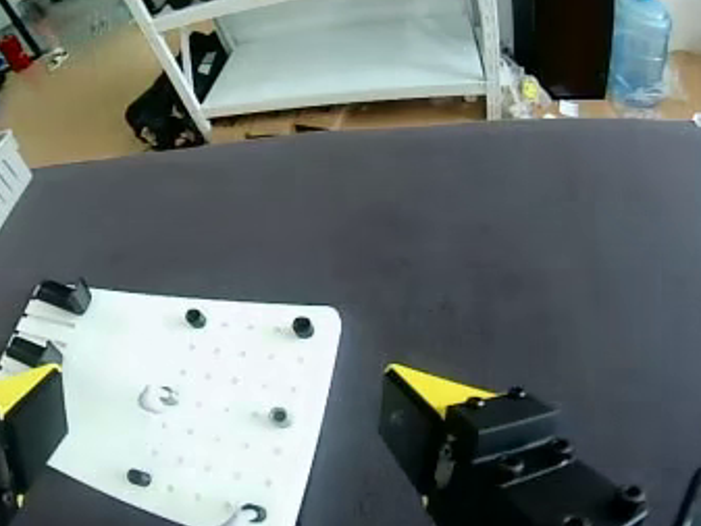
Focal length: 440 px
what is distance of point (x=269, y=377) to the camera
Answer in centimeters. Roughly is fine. approx. 27 centimeters
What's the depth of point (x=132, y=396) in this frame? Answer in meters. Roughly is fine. approx. 0.27 meters
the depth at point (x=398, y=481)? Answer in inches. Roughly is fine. approx. 9 inches
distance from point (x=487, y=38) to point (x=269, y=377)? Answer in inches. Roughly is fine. approx. 51 inches
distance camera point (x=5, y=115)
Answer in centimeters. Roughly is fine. approx. 257 centimeters
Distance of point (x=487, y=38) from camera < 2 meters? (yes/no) yes
